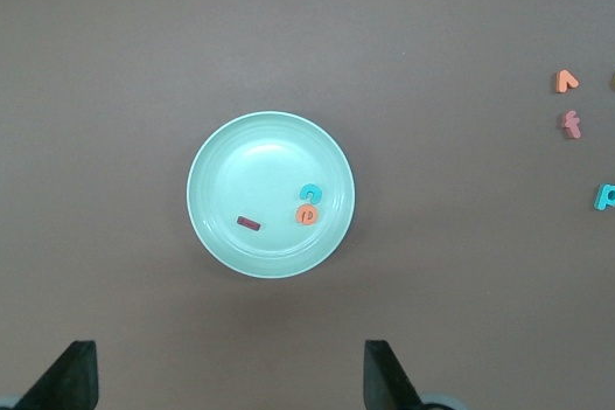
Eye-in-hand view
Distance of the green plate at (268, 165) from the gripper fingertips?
15.5 inches.
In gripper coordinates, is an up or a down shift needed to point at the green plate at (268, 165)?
Up.
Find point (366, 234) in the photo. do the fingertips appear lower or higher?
Lower.
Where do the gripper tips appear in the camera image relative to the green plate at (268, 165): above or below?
Below.
